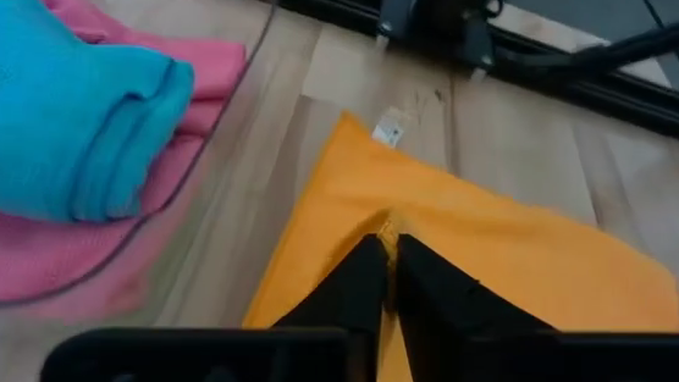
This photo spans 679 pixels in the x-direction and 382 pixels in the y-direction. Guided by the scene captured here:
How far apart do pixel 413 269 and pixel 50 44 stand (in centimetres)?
16.8

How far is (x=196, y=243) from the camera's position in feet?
0.769

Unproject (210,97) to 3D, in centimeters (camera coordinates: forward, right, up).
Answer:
(26.0, -8.3, 6.1)

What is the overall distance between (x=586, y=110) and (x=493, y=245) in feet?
0.825

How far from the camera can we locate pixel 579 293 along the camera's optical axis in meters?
0.273

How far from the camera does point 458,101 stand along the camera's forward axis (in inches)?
14.58

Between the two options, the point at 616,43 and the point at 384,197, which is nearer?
the point at 384,197

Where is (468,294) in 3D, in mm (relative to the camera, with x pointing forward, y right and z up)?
(69, 23, -18)

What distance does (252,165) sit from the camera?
27.5 cm

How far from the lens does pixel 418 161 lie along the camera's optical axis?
30.8cm

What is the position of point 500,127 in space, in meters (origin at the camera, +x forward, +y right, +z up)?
(0.364, 0.152, 0.060)

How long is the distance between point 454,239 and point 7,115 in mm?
242

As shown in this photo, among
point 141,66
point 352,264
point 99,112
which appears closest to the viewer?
point 352,264

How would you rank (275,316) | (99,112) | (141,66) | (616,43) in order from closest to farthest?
1. (99,112)
2. (141,66)
3. (275,316)
4. (616,43)

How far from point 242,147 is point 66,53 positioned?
13.0cm

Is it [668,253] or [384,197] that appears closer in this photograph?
[384,197]

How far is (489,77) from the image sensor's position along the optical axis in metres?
0.408

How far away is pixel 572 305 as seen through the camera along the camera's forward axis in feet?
0.874

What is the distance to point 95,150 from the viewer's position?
156 mm

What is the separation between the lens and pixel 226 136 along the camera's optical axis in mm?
283

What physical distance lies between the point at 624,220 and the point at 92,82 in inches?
15.63

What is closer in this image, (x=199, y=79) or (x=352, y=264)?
(x=352, y=264)

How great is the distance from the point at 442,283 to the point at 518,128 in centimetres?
34.3
